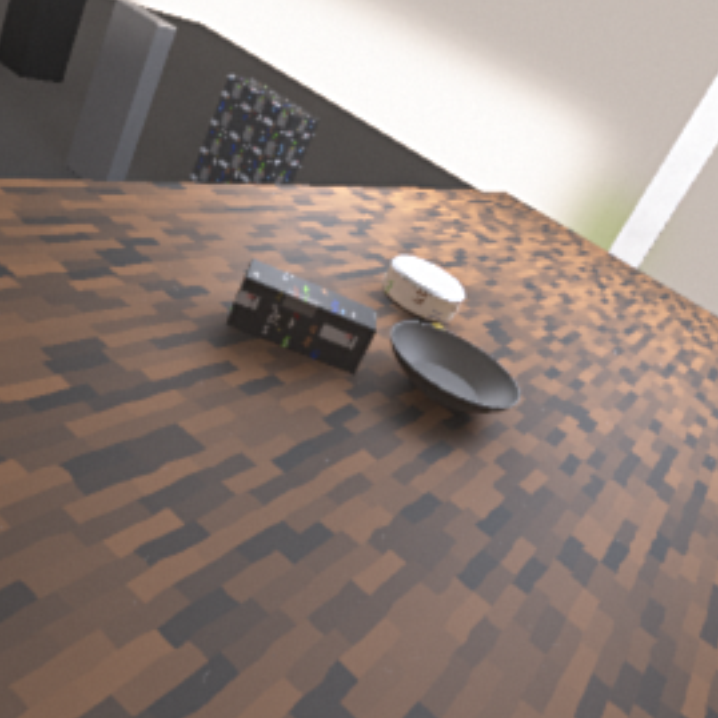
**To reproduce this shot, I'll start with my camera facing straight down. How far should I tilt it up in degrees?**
65

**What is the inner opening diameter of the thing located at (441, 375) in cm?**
11.9

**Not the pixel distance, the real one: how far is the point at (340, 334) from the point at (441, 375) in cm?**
11.9

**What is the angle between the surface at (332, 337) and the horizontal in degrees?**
90

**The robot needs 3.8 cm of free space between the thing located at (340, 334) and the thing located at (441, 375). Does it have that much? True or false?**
false

